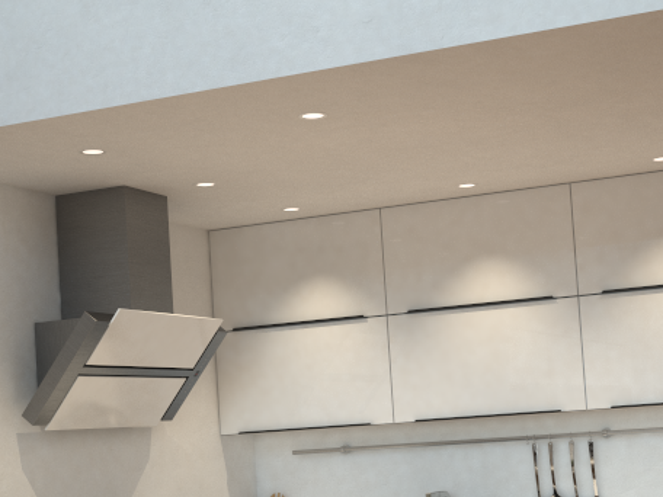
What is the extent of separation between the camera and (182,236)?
5.84 metres

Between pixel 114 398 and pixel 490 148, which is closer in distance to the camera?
pixel 490 148

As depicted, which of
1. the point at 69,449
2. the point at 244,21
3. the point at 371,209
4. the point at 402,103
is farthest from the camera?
the point at 371,209

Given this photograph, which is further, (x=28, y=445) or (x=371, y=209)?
(x=371, y=209)

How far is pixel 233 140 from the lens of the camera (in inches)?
168

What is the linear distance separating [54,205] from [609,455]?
251 cm

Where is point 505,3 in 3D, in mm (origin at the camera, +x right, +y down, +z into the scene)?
(443, -621, 3306)

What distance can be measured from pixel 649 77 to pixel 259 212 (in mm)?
2297

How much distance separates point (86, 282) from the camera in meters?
4.94

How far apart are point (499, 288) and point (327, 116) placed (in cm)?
165

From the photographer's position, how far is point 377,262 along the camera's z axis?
5664 mm

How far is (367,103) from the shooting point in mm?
3895

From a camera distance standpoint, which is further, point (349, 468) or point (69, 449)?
point (349, 468)

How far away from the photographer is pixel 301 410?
18.9 feet

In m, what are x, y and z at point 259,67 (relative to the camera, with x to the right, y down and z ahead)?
(-0.19, -0.49, 3.60)

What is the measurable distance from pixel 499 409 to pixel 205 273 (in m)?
1.53

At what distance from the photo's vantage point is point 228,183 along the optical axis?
4.99 m

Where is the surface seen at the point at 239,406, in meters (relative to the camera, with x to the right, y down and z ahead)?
(-0.42, 0.72, 5.88)

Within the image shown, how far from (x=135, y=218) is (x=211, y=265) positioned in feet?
3.62

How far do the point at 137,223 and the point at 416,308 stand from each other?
4.26 feet

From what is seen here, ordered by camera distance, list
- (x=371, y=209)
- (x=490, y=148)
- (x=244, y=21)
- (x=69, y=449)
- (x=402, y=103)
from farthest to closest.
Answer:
(x=371, y=209) → (x=69, y=449) → (x=490, y=148) → (x=402, y=103) → (x=244, y=21)

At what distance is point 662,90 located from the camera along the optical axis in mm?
3906

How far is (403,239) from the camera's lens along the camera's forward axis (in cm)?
562
